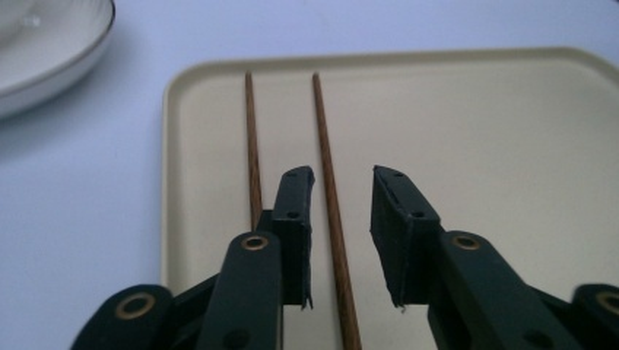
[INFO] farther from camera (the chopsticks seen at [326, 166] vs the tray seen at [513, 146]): the tray
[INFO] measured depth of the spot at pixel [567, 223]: 18 cm
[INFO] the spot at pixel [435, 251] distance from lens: 7 cm
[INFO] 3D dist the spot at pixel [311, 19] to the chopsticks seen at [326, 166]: 18 cm
